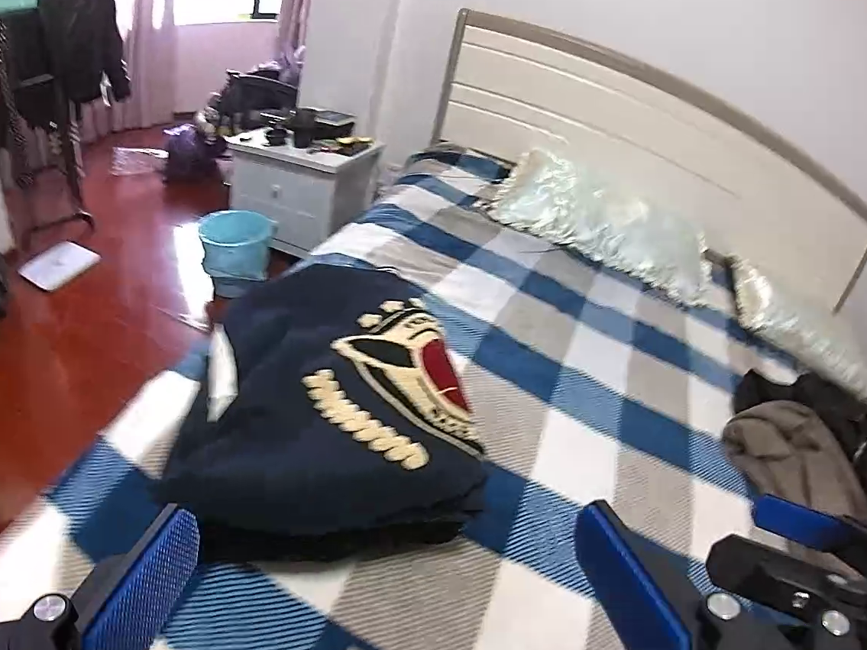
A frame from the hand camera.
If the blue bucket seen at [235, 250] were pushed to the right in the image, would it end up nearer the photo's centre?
yes
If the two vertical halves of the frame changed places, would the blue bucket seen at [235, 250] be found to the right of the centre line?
yes
